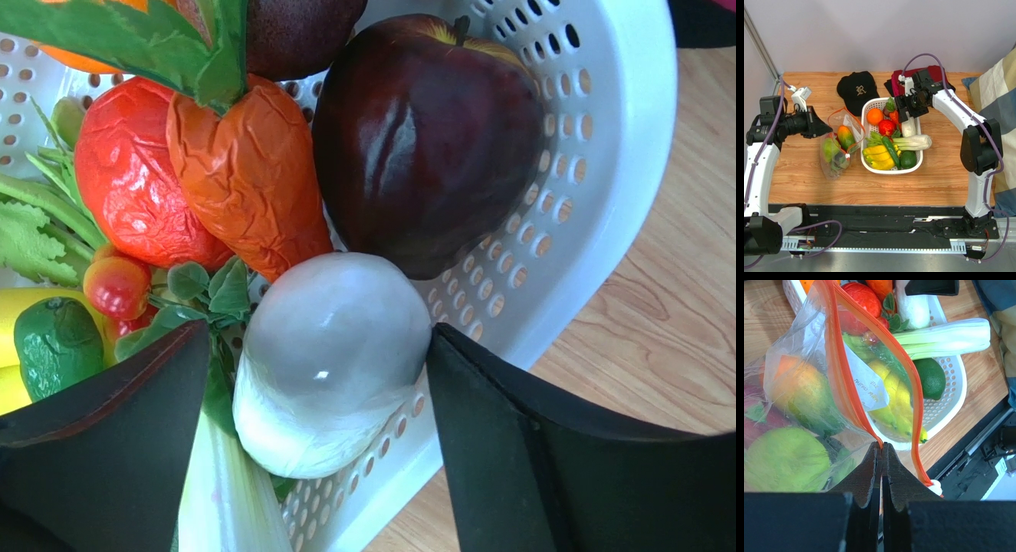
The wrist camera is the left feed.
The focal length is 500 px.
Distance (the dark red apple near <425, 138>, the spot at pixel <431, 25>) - 4 centimeters
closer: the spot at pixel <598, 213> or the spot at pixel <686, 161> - the spot at pixel <598, 213>
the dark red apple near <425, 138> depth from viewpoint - 14 centimeters
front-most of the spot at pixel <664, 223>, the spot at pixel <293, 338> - the spot at pixel <293, 338>
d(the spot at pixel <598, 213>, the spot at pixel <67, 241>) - 22 centimeters
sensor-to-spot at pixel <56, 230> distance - 22 centimeters
